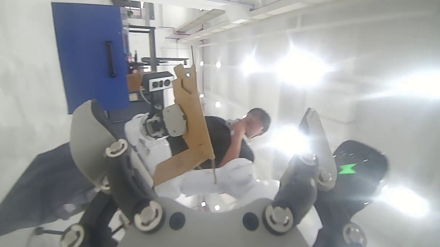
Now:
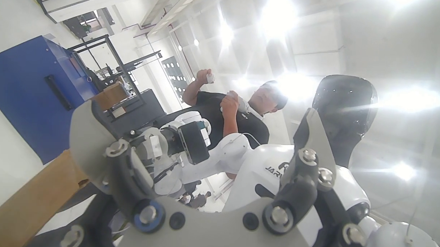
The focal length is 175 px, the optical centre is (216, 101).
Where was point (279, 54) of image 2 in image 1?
[290, 104]
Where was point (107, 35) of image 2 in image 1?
[153, 28]
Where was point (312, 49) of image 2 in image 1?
[323, 112]
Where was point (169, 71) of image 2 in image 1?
hidden
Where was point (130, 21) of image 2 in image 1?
[168, 22]
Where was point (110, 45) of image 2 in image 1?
[152, 37]
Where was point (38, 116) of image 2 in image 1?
[82, 71]
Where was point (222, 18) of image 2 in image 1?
[251, 54]
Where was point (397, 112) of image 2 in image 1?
[385, 203]
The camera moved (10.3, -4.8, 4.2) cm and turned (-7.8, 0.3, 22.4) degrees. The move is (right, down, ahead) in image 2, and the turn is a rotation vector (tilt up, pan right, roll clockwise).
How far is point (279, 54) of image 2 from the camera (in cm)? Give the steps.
In image 1: (290, 104)
Lens distortion: small
With the camera's turn undone = (290, 104) rotated by (7.8, -0.3, -22.4) degrees = (281, 52)
Shift in x = 281 - 279 = 2 px, too small to triangulate
Depth by eye ≈ 583.0 cm
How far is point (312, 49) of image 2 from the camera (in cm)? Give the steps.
In image 1: (323, 112)
Lens distortion: small
With the camera's turn undone = (323, 112) rotated by (7.8, -0.3, -22.4) degrees = (315, 47)
Shift in x = 315 - 312 = 3 px, too small to triangulate
Depth by eye ≈ 519.8 cm
